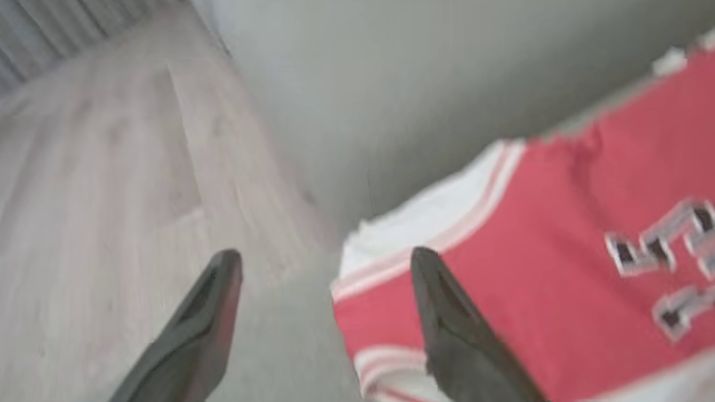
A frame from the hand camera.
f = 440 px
Operator: Please report the distance between the lens and the floor at (x=23, y=199). Measure in inches.
Robot: Its depth is about 56.1 inches.
Operator: Need depth of the spot at pixel (x=398, y=387) from the camera. Measure in inches.
Robot: Its depth is about 8.0 inches.
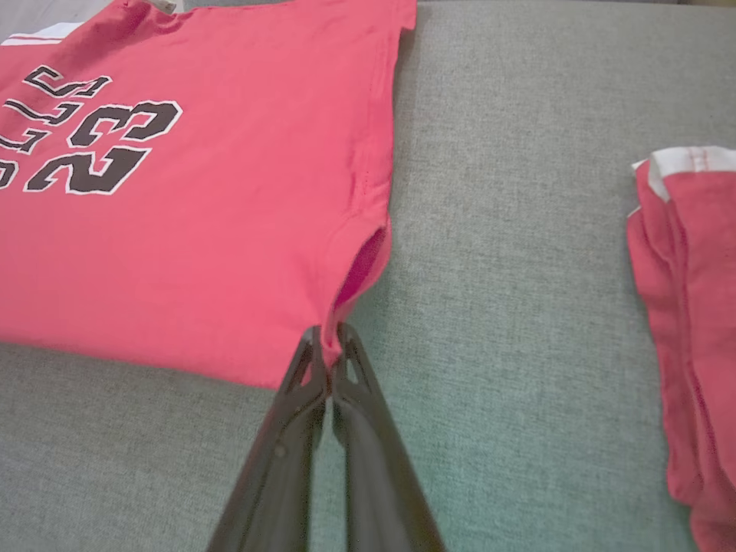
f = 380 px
Operator: Please report the distance between the lens and the garment at (x=139, y=192). Measure in inches.
Robot: Its depth is about 7.7 inches.
Operator: Need depth of the spot at pixel (x=202, y=480) from the camera. Measure in inches.
Robot: Its depth is about 5.8 inches.
